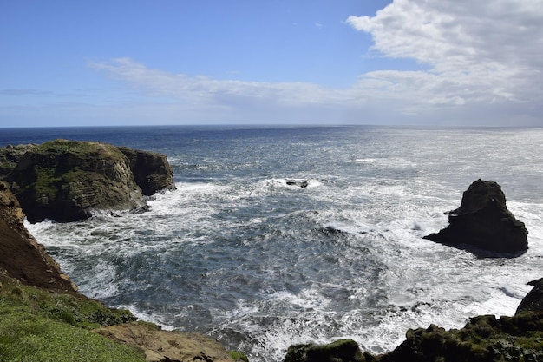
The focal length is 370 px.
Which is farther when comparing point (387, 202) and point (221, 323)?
point (387, 202)

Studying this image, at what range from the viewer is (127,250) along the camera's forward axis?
41594mm

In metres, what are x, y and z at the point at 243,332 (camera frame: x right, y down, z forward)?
(-1.99, 10.64, 26.38)

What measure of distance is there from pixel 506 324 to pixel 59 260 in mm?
39126

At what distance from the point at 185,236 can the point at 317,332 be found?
984 inches

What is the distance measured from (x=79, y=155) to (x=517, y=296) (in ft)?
197

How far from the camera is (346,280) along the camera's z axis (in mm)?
34719

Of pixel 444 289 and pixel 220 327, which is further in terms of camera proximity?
pixel 444 289

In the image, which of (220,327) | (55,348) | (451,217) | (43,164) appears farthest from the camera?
(43,164)

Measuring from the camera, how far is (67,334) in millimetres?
15398

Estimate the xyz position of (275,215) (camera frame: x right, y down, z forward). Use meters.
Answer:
(0.59, 5.25, 56.66)

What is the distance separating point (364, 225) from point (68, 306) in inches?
1510

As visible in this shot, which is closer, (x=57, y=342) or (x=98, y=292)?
(x=57, y=342)

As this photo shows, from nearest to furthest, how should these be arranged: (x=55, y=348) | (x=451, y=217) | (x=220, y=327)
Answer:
1. (x=55, y=348)
2. (x=220, y=327)
3. (x=451, y=217)

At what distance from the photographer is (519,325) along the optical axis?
17625 millimetres

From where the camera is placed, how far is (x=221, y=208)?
60812mm

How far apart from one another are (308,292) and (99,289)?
720 inches

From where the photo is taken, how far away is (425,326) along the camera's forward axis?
26.8 m

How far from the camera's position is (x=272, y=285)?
1335 inches

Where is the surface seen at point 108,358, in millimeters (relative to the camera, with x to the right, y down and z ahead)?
(-6225, 6806, 14320)

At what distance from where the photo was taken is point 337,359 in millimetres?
17969

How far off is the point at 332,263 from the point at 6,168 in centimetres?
6284

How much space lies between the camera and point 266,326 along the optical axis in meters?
27.0
